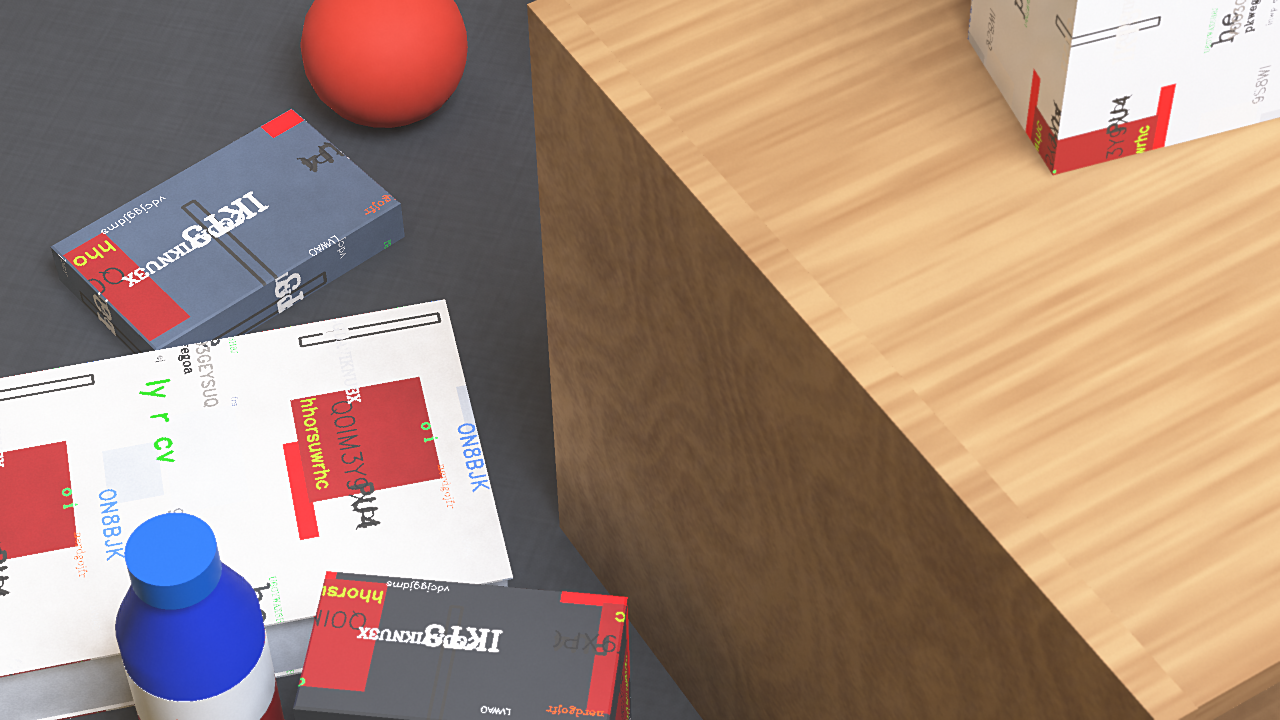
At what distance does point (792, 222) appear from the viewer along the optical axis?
765 millimetres

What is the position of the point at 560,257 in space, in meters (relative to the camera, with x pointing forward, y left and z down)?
(0.899, 0.027, -0.035)

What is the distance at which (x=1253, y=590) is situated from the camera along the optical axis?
0.677 metres

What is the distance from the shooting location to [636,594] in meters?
0.980

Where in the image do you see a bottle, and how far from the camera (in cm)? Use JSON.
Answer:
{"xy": [192, 628], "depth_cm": 87.1}

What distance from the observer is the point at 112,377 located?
103.9cm

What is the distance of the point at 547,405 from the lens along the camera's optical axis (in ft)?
3.515

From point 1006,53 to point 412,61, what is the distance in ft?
1.330

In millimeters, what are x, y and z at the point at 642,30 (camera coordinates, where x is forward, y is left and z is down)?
(820, -1, -102)

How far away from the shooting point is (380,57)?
1.129 meters

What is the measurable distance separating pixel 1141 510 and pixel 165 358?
1.561 ft

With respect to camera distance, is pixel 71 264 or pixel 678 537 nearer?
pixel 678 537

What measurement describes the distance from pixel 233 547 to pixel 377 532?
0.053 m

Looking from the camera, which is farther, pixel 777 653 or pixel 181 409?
pixel 181 409

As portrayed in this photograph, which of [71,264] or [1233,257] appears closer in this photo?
[1233,257]

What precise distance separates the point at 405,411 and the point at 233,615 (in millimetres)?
166

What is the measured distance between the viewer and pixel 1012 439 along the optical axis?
0.711 m

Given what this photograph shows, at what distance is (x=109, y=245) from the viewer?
3.619 feet
